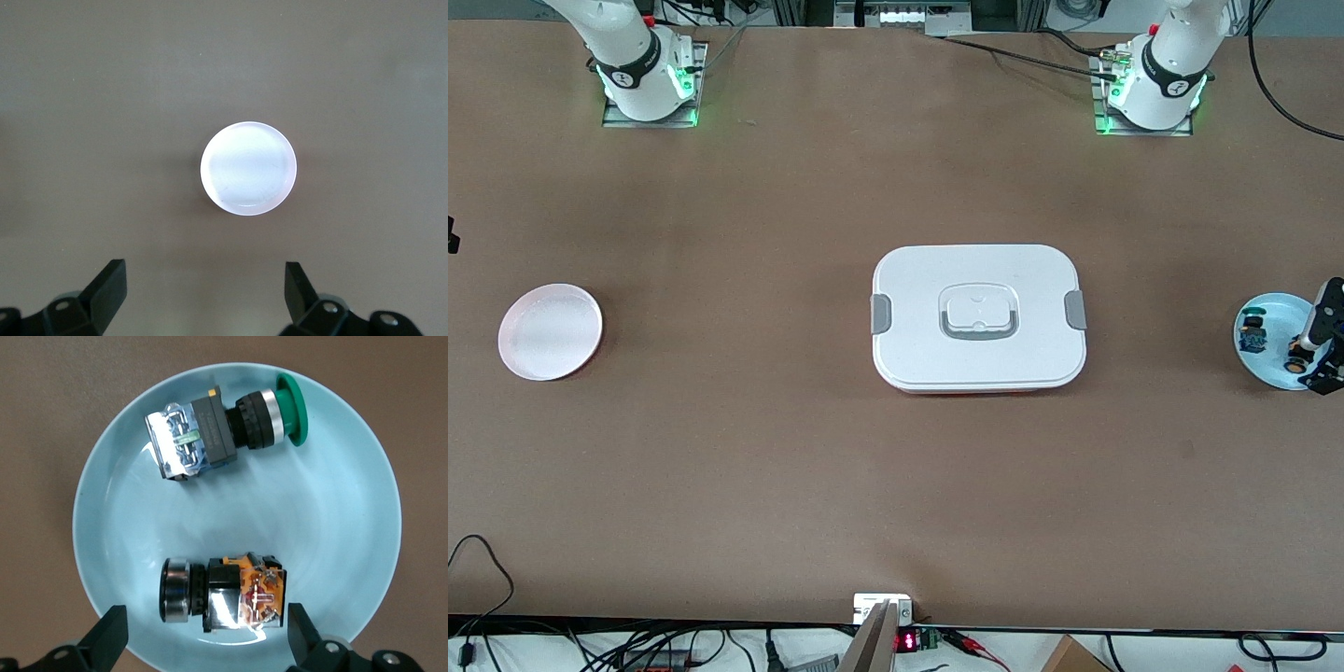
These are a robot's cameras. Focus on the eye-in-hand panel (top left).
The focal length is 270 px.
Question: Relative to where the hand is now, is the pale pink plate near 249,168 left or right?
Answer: Right.

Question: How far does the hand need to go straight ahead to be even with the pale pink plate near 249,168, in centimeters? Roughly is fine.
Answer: 38 cm.

